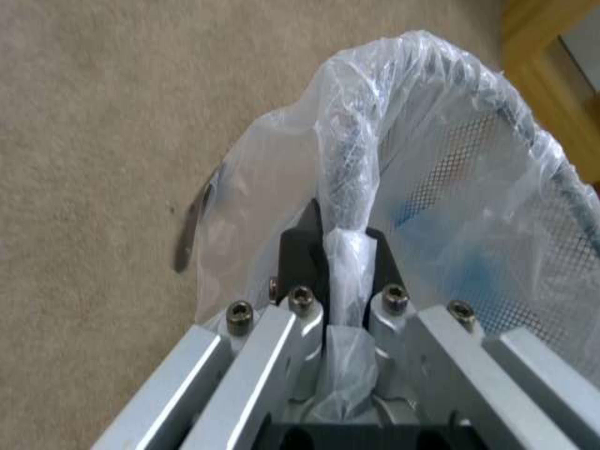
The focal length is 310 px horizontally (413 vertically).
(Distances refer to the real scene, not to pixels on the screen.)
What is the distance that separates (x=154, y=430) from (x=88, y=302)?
0.987ft

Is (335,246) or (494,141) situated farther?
(494,141)

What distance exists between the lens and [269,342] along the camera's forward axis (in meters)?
0.08

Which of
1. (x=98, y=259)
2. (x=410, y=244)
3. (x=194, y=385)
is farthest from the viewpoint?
(x=98, y=259)

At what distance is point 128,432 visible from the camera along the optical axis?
0.06m

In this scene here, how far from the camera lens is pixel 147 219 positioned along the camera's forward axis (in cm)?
34.6

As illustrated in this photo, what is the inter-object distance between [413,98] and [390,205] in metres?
0.07

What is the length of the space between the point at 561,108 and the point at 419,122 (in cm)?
127.8

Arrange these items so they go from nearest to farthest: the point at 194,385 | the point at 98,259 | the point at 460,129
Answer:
the point at 194,385
the point at 460,129
the point at 98,259

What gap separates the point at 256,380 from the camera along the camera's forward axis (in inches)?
2.75

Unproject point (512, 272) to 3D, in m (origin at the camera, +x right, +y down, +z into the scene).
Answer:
(0.144, 0.023, 0.202)

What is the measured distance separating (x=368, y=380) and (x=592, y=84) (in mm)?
1672

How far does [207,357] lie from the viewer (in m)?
0.08

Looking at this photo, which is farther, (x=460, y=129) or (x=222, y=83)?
(x=222, y=83)

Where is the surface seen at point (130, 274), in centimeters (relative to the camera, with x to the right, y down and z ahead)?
(-18.3, 3.8, 32.5)

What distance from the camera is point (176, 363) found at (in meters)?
0.08

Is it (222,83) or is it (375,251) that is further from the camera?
(222,83)

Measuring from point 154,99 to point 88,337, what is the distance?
0.23 m

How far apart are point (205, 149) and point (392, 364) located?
0.36m

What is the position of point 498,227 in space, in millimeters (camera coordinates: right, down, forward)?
(133, 0, 201)

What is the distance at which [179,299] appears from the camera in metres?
0.34

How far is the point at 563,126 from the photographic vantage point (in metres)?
1.10

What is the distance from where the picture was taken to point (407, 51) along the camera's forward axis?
134 mm
